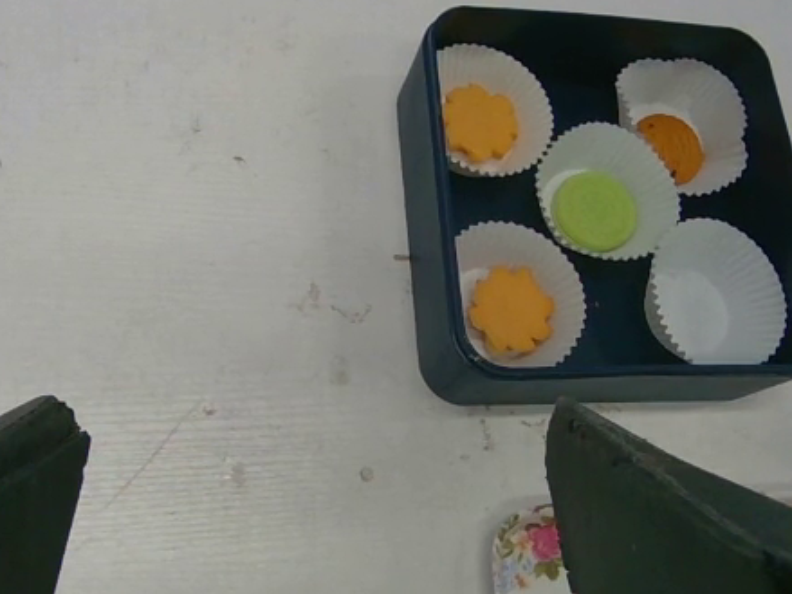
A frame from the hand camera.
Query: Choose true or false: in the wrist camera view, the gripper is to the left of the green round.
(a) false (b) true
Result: (b) true
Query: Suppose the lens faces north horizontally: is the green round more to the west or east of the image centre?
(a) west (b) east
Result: (b) east
